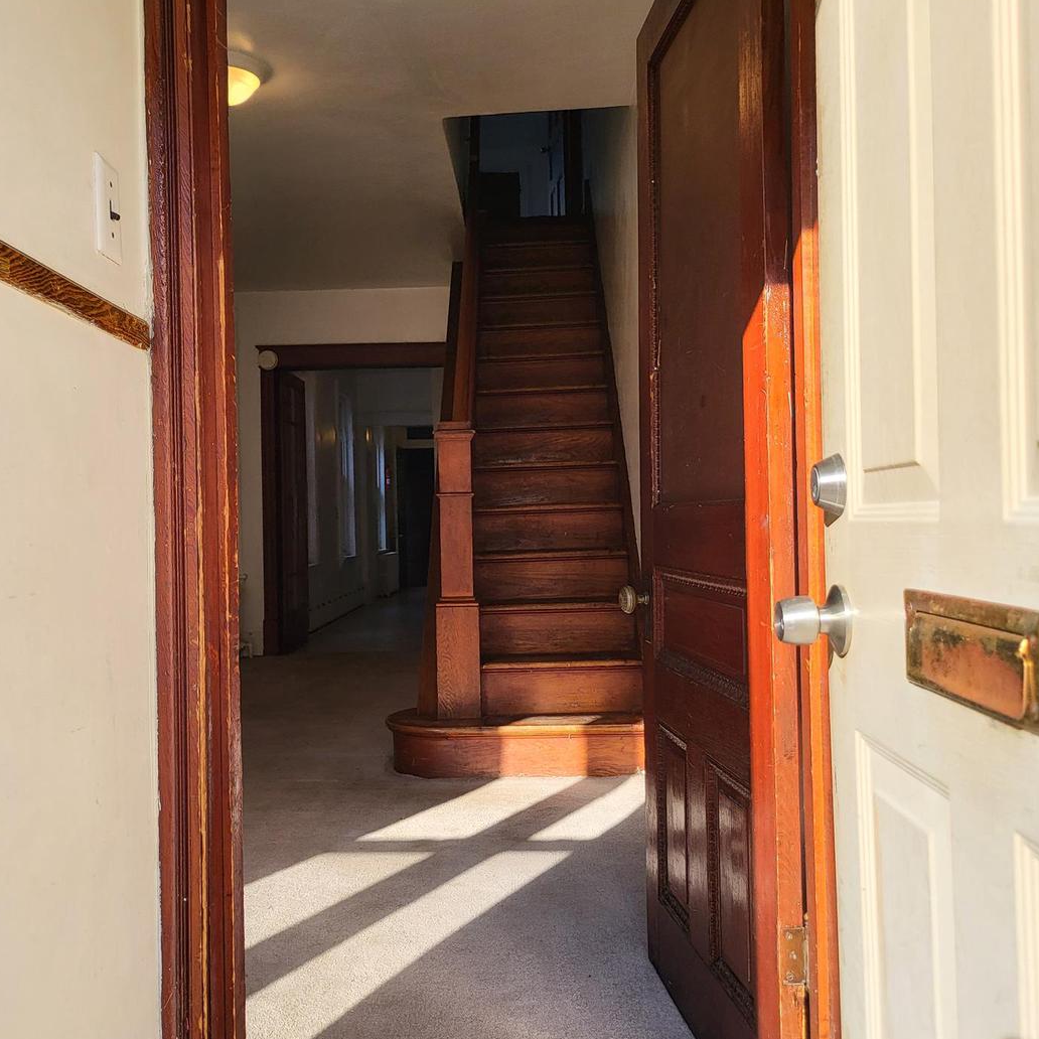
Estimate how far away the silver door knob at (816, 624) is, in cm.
107.1
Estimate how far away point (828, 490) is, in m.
1.06
